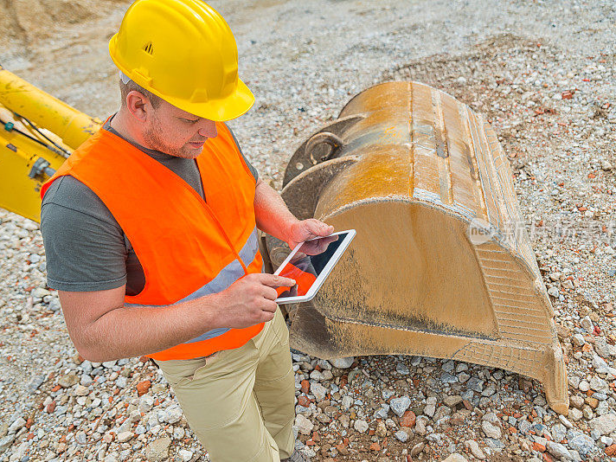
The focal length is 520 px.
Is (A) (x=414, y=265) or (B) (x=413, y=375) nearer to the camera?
(A) (x=414, y=265)

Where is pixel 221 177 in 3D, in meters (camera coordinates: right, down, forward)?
(-0.32, -0.20, 1.90)

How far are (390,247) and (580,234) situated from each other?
2110 millimetres

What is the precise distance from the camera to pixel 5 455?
10.1 feet

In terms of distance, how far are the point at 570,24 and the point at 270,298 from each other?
6.81 m

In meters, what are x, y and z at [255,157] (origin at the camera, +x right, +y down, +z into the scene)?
(-0.57, -0.79, 5.61)

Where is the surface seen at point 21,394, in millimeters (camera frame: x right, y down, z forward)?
(-1878, 1068, 3412)

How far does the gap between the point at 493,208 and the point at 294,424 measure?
165cm

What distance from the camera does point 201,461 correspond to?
2854mm

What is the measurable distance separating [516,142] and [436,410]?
9.99 ft

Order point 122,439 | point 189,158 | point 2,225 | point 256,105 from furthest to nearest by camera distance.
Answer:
point 256,105 > point 2,225 > point 122,439 > point 189,158

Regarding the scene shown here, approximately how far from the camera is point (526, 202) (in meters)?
4.26

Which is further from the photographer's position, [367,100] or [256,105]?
[256,105]

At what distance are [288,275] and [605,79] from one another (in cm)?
505

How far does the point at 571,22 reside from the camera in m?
6.72

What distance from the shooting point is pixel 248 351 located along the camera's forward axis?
81.4 inches

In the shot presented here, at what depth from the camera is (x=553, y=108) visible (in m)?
5.26

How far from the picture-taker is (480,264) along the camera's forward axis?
2.42m

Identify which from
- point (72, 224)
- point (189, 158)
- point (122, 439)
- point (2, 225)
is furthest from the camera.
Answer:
point (2, 225)

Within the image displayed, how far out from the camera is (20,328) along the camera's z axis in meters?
3.89

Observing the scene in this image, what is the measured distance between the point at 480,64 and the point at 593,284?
12.1ft

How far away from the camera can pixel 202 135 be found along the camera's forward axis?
1.68 meters

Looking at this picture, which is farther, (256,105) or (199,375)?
(256,105)
